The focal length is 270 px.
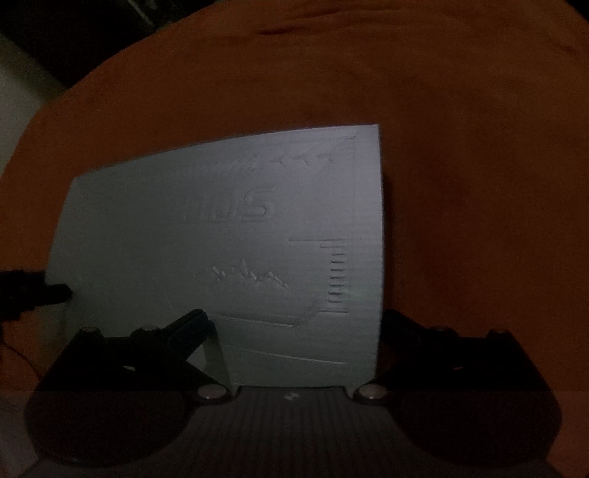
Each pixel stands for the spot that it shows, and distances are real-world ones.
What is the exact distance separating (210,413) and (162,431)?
0.039 feet

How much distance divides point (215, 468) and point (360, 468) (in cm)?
2.6

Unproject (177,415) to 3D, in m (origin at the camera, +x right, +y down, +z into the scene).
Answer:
(-0.027, 0.036, 0.049)

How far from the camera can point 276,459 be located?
0.132 ft

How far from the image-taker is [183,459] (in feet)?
0.122

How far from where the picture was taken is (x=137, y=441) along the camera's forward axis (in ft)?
0.127

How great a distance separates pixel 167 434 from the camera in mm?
43

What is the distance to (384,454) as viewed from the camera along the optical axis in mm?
40

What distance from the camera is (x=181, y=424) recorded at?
0.046 metres

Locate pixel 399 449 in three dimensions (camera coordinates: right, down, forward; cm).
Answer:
(1.9, 3.8, 4.1)

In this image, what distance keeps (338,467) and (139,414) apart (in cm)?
4.4

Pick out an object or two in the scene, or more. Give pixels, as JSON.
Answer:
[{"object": "orange cloth", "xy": [479, 183]}]

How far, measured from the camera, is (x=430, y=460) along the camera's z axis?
0.036m

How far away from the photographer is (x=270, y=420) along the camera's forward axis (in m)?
0.050
